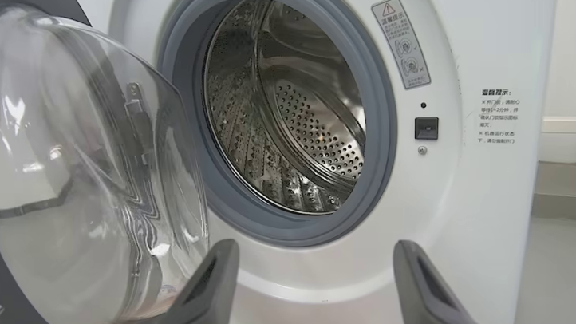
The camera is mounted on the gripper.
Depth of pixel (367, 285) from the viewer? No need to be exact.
18 inches
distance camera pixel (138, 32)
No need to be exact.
20 inches
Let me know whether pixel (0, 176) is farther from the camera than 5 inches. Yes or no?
yes
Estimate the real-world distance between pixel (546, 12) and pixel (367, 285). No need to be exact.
13 inches
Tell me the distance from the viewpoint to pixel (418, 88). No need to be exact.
14 inches
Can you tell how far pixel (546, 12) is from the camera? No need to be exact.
11 inches
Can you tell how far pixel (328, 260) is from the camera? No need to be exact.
19 inches
